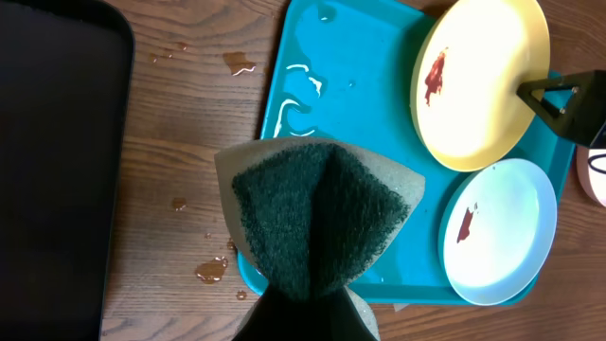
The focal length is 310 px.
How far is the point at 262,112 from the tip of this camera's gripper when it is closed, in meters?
0.210

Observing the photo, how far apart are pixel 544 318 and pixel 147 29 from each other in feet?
2.101

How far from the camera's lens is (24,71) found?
0.221 metres

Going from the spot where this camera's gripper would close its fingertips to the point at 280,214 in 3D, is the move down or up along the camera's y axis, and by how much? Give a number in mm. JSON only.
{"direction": "up", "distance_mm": 24}

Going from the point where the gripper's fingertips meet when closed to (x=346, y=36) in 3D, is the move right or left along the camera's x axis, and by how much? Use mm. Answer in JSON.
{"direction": "right", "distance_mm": 41}

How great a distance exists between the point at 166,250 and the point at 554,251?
0.527m

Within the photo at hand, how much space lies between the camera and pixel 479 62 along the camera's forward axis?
0.338m

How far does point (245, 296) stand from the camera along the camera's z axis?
0.995 feet

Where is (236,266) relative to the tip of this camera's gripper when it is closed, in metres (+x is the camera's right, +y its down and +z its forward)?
(-0.065, 0.058, 0.200)

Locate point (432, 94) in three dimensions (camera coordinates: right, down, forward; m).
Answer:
(0.136, -0.082, 0.326)

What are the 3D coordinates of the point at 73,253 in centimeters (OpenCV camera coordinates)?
(-18.9, 6.7, 24.8)

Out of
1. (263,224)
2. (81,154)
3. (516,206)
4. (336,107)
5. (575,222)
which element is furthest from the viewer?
(575,222)

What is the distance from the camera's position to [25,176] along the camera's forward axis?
0.230 meters

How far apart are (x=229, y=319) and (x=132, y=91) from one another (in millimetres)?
227

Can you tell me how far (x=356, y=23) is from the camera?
0.296m

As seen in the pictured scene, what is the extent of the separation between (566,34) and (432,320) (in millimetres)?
407

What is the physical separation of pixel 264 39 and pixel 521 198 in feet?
1.228

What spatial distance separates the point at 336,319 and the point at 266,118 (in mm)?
227

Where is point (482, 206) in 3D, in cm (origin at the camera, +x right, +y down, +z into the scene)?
(22.2, 4.3, 38.1)

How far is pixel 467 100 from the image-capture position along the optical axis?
346 millimetres

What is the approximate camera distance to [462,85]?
340mm

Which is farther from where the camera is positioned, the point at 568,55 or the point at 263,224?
the point at 568,55

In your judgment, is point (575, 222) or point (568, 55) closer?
point (568, 55)

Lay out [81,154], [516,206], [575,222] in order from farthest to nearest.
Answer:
1. [575,222]
2. [516,206]
3. [81,154]

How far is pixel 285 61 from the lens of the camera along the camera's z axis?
277mm

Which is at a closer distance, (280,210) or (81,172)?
(280,210)

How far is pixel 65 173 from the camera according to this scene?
0.782ft
